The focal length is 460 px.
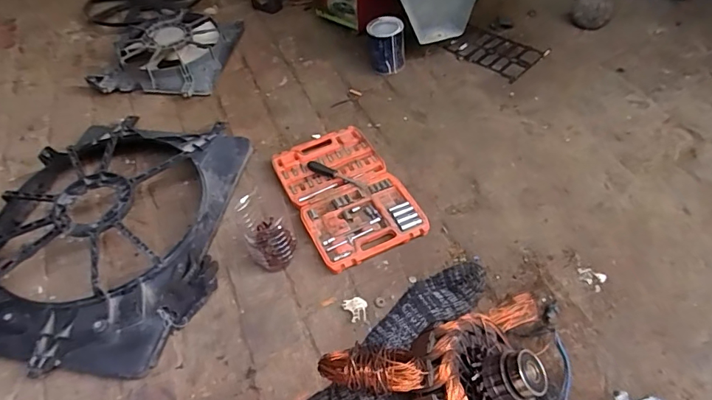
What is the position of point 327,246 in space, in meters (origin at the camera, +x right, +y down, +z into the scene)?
(-0.063, 0.101, 1.001)

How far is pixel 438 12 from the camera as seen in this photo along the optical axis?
4.357 ft

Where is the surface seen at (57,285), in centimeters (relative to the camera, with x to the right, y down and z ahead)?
(-66.6, 19.1, 102.4)

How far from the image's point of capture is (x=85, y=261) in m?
1.057

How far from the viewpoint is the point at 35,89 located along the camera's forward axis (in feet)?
4.793

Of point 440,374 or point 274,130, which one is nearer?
point 440,374

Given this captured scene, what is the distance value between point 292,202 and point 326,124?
295 mm

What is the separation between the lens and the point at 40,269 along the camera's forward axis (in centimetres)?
103.0

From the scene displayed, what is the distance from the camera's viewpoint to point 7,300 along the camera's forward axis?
0.910 metres

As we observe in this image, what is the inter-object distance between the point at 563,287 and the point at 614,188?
30.8cm

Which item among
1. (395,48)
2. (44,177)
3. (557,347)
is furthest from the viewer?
(395,48)

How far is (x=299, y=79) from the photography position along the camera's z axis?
1.410m

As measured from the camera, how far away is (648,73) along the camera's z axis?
130.2cm

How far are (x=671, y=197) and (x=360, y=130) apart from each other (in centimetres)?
74.6

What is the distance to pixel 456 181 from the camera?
3.660 ft

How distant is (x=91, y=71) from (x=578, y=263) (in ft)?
5.142

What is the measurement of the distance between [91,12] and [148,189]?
3.245ft

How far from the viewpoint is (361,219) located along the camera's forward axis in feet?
3.406

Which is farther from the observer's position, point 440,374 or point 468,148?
point 468,148

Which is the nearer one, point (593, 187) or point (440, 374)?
point (440, 374)

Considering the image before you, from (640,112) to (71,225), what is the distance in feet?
4.638

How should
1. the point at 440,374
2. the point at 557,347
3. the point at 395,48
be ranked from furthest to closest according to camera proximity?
the point at 395,48 > the point at 557,347 > the point at 440,374

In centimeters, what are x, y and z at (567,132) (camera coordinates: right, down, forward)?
(54.6, -17.5, 118.8)
